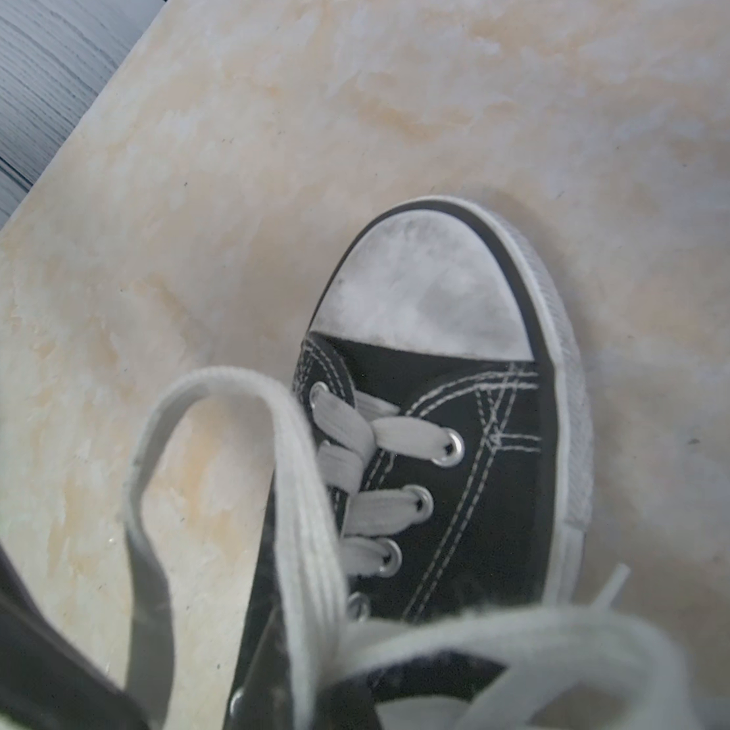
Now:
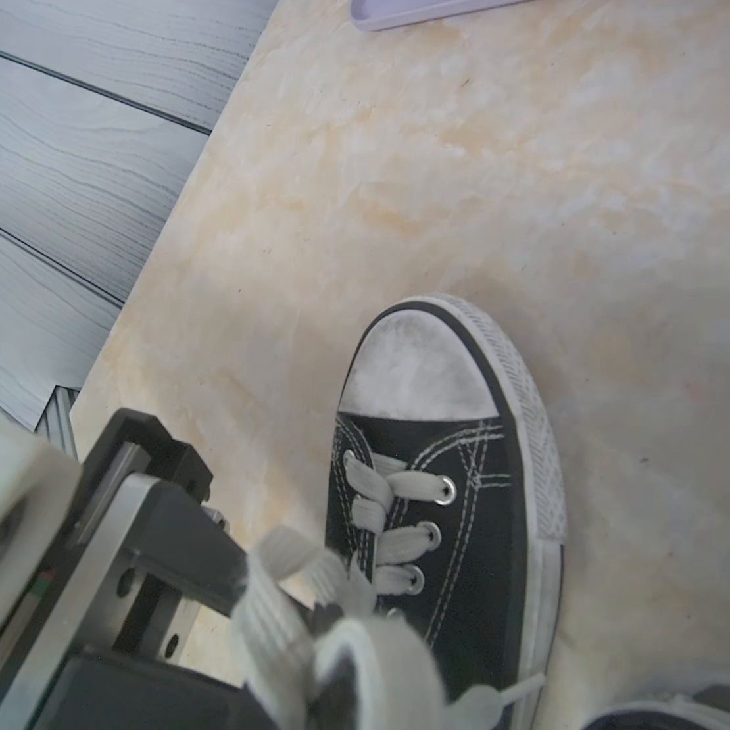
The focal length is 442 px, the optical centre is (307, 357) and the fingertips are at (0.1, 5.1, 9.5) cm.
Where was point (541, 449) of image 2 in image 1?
[579, 410]
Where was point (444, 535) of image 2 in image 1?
[438, 505]
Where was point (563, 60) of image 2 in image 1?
out of view
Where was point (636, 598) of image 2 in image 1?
[665, 609]
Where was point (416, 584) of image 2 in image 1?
[390, 564]
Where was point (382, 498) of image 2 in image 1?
[362, 449]
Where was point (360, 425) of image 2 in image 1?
[341, 351]
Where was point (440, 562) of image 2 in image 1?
[427, 540]
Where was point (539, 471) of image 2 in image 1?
[576, 437]
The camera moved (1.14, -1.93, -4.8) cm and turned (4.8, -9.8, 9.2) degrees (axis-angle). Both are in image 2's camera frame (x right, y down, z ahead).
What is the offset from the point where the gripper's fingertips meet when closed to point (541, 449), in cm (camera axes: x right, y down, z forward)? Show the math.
Same point in image 1: (579, 410)
Lens distortion: small
With the camera's turn undone = (579, 410) rotated by (-4.8, 9.8, -9.2) degrees = (710, 400)
Parallax in x = 710 - 541 = 169 px
Pixels from centre = 710 - 307 = 403 px
Depth = (focal length × move right - pixels from centre × move ahead) / parallax = (442 × 1.14 - 403 × (-4.8)) / 169 = (503.88 - (-1934.4)) / 169 = 2438.28 / 169 = 14.4 cm
Right of the camera ≈ 7.6 cm
Down from the camera ≈ 2.8 cm
From the fingertips = (right, down, depth) - fingertips = (7.6, 2.8, 14.4) - (0.1, 5.1, 9.5) = (7.5, -2.3, 4.9) cm
If I closed now, would that point be between the fingertips? no
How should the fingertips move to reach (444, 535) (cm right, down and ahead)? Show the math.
Same point in image 1: (438, 505)
Lens distortion: small
With the camera's turn undone = (438, 505) rotated by (-4.8, 9.8, -9.2) degrees = (560, 528)
Parallax in x = 560 - 444 = 116 px
Pixels from centre = 560 - 307 = 253 px
Depth = (focal length × move right - pixels from centre × move ahead) / parallax = (442 × 1.14 - 253 × (-4.8)) / 116 = (503.88 - (-1214.4)) / 116 = 1718.28 / 116 = 14.8 cm
Right of the camera ≈ 4.6 cm
Down from the camera ≈ 5.5 cm
From the fingertips = (right, down, depth) - fingertips = (4.6, 5.5, 14.8) - (0.1, 5.1, 9.5) = (4.5, 0.4, 5.3) cm
If I closed now, would that point be between the fingertips? no
